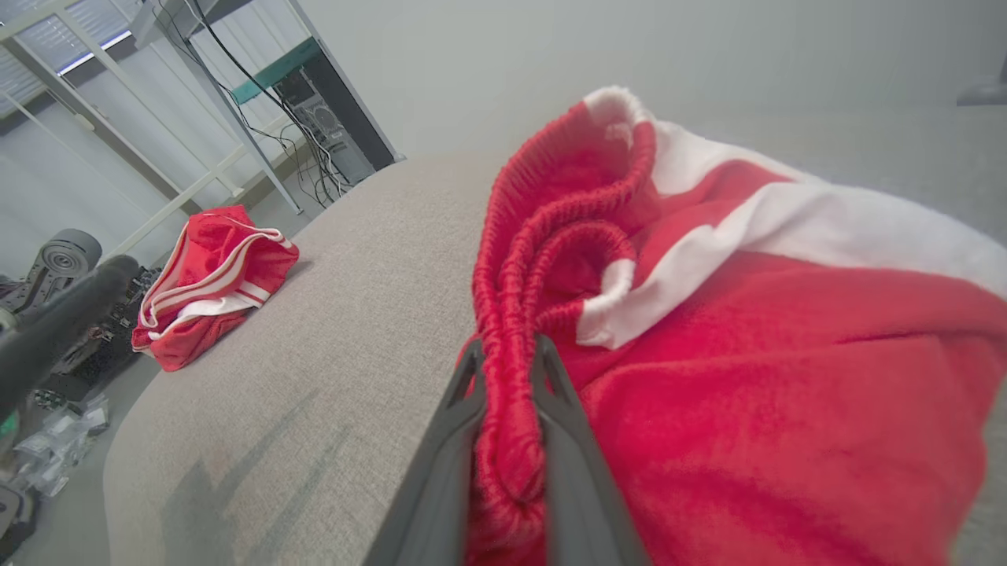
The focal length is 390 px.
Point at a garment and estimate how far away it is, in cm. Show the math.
Pixel: (232, 258)
Edges: (167, 264), (244, 315)
Size in the image = √((244 − 167)² + (315 − 264)²) = 92 px
Real size ≈ 8.5 cm
Distance = focal length × real size ÷ size in the image = 390 × 8.5 ÷ 92 = 36.0 cm
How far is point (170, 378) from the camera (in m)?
0.37
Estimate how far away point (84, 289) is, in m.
0.15
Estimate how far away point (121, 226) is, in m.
1.96
